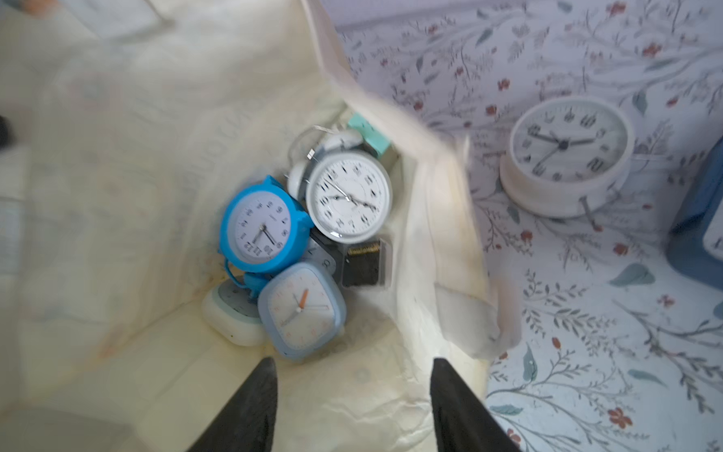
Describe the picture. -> A gripper is over a cream-coloured, bag-like container holding several small clocks, with another white clock outside it on a floral-patterned surface.
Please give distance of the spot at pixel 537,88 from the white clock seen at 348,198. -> approximately 0.30 metres
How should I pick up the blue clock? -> Grip it gently by the sides of its case, avoiding pressure on the clock face.
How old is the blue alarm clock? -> Can't tell from the photo.
